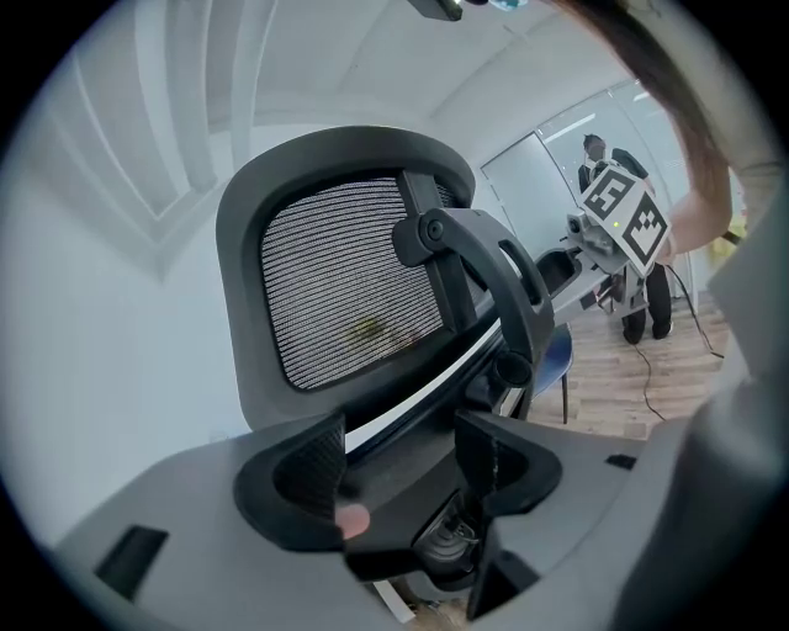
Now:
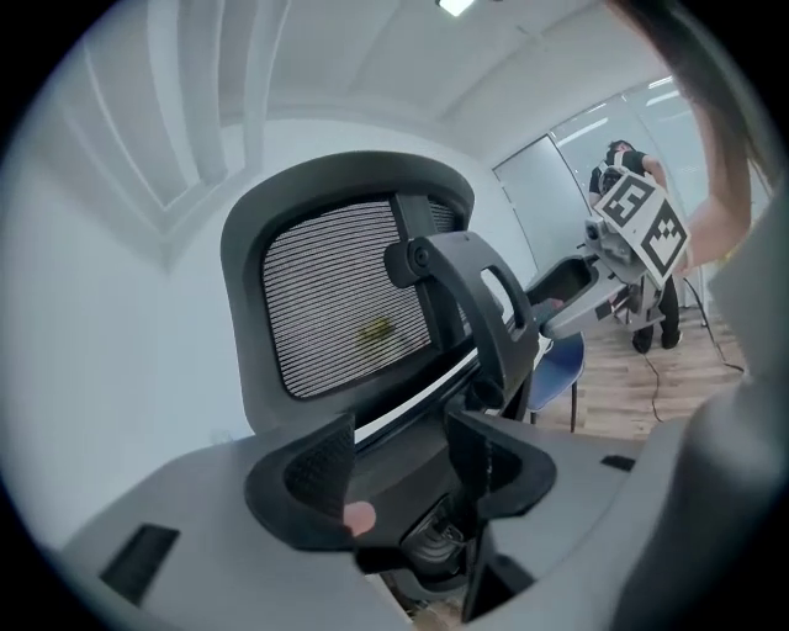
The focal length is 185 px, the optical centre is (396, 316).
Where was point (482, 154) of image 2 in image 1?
[471, 152]
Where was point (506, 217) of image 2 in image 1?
[494, 215]
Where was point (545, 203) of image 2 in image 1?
[532, 200]
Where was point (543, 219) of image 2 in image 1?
[530, 216]
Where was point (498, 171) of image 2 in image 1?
[486, 170]
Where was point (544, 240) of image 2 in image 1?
[531, 236]
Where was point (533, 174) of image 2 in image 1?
[520, 171]
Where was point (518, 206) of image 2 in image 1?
[506, 203]
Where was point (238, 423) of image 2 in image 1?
[234, 425]
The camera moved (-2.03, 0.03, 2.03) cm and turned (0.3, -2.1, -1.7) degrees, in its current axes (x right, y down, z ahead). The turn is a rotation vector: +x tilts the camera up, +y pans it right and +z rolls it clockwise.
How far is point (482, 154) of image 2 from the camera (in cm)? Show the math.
Match in image 1: (471, 152)
Lens distortion: too large to triangulate
Depth by eye ≈ 184.3 cm
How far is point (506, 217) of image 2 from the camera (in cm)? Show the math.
Match in image 1: (494, 215)
Lens distortion: too large to triangulate
Depth by eye ≈ 183.9 cm
